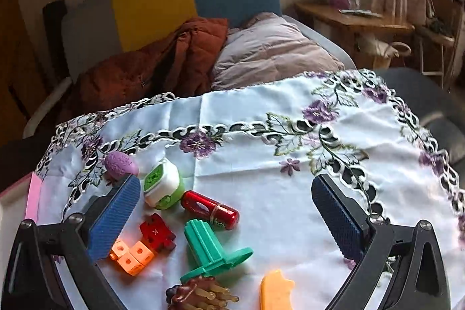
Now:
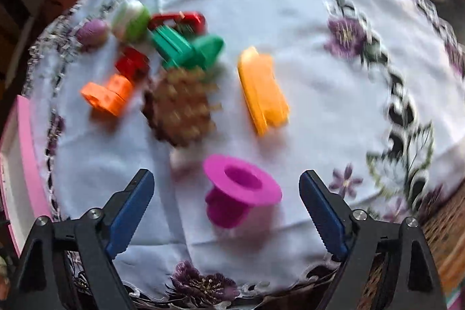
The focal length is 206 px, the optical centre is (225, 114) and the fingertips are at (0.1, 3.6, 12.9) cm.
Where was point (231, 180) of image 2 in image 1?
out of view
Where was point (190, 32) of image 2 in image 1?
[221, 227]
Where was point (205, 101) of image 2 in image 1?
[225, 308]
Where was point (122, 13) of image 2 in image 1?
[156, 178]
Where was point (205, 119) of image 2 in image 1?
out of view
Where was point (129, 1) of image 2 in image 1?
[165, 165]
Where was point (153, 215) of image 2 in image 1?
out of view
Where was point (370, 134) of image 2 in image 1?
out of view
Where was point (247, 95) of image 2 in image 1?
out of view
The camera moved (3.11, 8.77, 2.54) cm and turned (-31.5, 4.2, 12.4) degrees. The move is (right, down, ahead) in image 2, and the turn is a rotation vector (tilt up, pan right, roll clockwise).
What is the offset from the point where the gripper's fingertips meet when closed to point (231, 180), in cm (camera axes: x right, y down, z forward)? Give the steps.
In image 1: out of view, so can't triangulate
Depth by eye ≈ 12.5 cm
Right of the camera ≈ 0.4 cm
Down from the camera ≈ 4.2 cm
Offset = (right, down, depth) - fingertips = (0.4, 4.2, 12.5) - (0.1, 3.6, 12.9) = (0.3, 0.6, -0.4) cm
If I closed now, would that point be between the fingertips? yes
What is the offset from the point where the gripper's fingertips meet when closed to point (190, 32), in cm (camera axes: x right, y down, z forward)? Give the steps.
In image 1: (221, 227)
Lens distortion: too large to triangulate
Depth by eye ≈ 20.8 cm
Right of the camera ≈ -3.8 cm
Down from the camera ≈ -8.8 cm
Offset = (right, down, depth) - fingertips = (-3.8, -8.8, 20.8) - (0.1, 3.6, 12.9) = (-3.9, -12.4, 7.9) cm
If I closed now, would that point be between the fingertips? no
